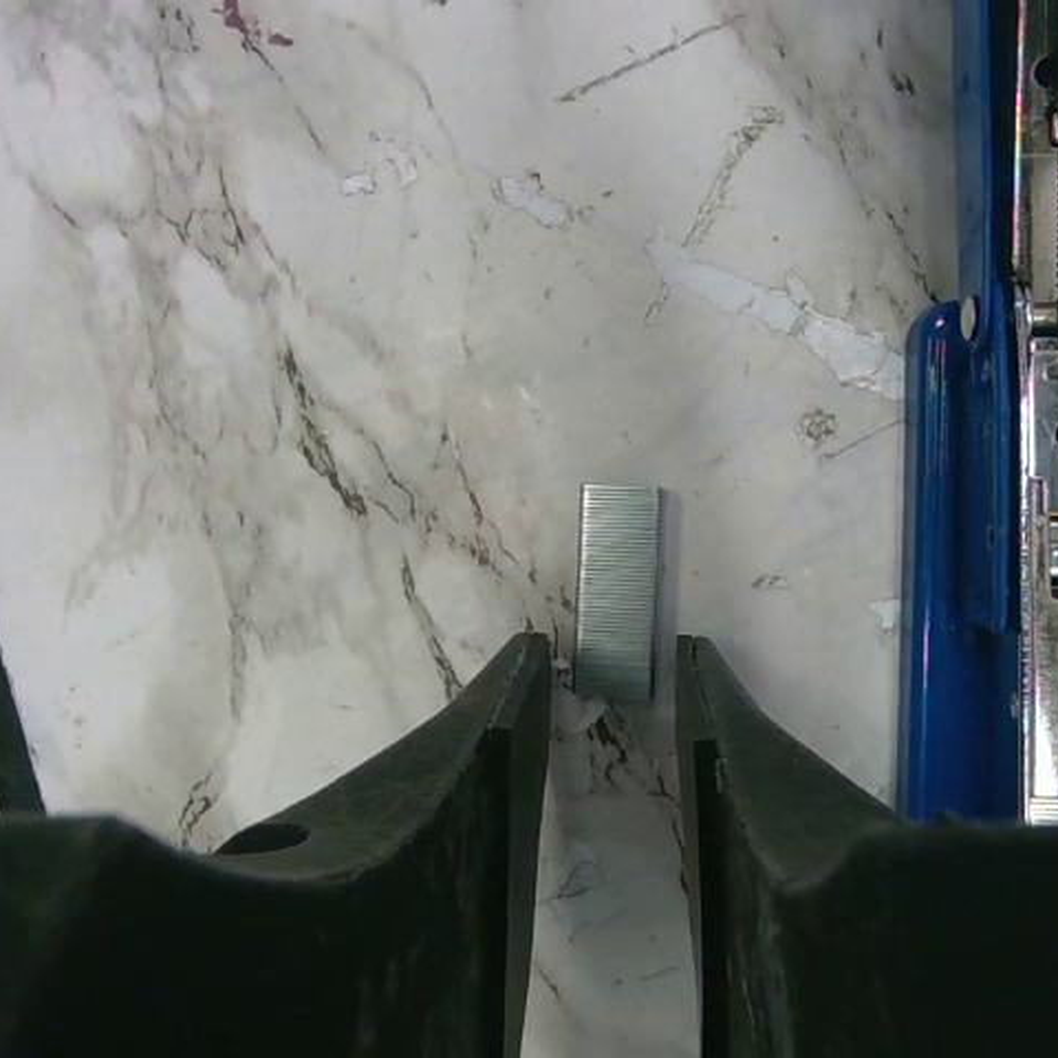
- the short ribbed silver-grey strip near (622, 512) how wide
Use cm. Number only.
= 1.3
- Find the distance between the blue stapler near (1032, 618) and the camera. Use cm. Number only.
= 12.1
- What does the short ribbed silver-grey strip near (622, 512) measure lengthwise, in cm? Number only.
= 3.4
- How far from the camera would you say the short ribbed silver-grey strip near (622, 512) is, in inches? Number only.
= 6.0
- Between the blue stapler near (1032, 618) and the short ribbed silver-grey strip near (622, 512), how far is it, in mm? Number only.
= 64
